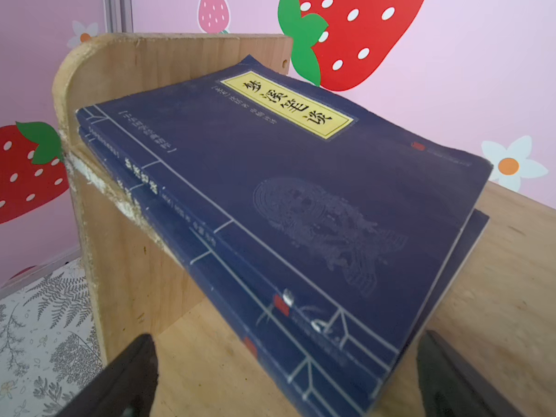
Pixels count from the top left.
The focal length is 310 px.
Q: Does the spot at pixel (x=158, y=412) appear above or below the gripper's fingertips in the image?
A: below
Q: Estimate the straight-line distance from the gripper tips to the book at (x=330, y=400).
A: 19 mm
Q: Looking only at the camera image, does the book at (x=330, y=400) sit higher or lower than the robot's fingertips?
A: lower
